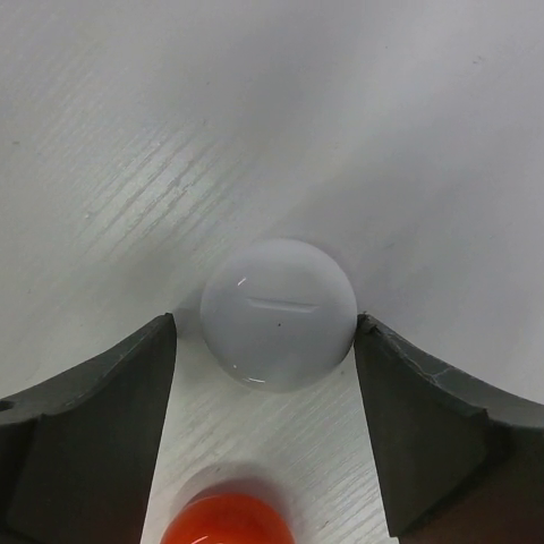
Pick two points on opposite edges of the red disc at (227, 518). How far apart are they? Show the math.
True size ≈ 3.8 cm
Edges: (175, 518), (283, 518)
Apparent size = 283 - 175 = 108 px
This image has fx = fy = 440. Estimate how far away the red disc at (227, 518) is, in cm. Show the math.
Depth = focal length · true size / apparent size = 440 · 3.8 / 108 = 15.5 cm
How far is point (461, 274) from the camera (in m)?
0.15
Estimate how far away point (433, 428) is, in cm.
8.0
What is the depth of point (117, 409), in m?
0.09
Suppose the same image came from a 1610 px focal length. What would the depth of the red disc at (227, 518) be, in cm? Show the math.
Depth = focal length · true size / apparent size = 1610 · 3.8 / 108 = 56.6 cm
